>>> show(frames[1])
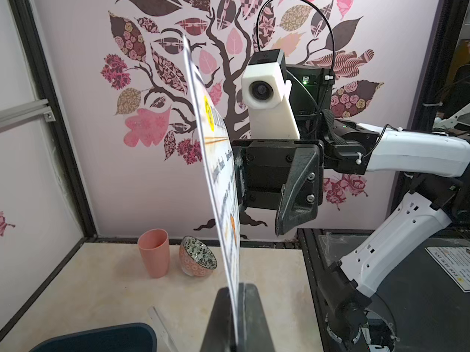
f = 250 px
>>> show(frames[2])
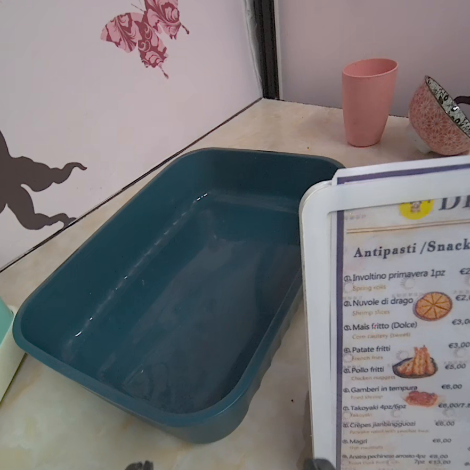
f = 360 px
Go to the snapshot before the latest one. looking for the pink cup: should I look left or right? left
